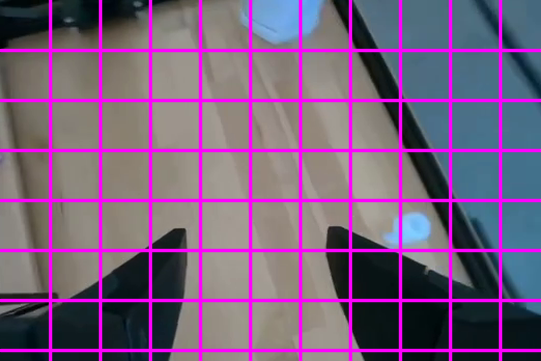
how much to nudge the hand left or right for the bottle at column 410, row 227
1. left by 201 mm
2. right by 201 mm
2
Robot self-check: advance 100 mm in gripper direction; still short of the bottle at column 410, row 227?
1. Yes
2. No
1
